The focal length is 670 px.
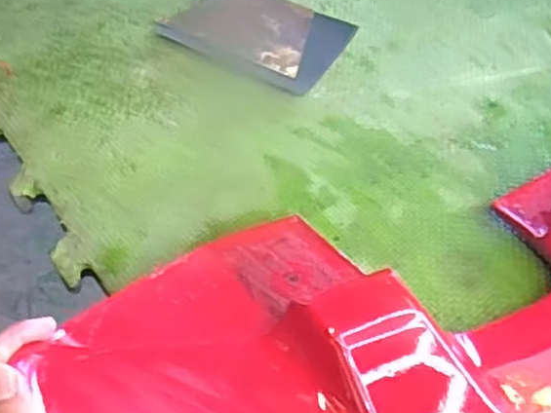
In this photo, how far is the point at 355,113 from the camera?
0.57m

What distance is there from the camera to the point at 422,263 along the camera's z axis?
1.579 ft

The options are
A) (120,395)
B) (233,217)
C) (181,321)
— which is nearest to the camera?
(120,395)

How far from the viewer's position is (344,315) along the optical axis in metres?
0.38

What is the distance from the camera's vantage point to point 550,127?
1.870 ft

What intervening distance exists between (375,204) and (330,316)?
0.15 meters

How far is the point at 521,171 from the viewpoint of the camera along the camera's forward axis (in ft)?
1.76

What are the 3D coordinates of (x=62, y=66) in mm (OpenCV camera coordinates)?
(-190, -125, 597)

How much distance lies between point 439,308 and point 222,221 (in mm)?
167

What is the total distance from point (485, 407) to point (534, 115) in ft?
0.97

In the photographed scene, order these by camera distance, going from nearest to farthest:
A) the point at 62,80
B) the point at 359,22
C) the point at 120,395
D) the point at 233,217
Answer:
the point at 120,395, the point at 233,217, the point at 62,80, the point at 359,22

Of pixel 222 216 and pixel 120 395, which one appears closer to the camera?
pixel 120 395

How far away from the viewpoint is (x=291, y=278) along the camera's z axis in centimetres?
44.8

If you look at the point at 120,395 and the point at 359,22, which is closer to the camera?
the point at 120,395

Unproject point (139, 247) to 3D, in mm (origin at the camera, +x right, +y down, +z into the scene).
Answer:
(-99, 30, 488)

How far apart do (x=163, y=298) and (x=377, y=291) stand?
0.14 metres

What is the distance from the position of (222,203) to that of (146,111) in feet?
0.38

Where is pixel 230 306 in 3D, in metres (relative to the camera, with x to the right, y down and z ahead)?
(-0.029, 0.064, 0.430)

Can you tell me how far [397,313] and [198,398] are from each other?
123 millimetres

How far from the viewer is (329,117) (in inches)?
22.19

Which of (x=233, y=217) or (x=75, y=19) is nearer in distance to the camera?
(x=233, y=217)

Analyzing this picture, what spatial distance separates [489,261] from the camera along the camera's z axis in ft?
1.59

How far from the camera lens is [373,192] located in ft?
1.71
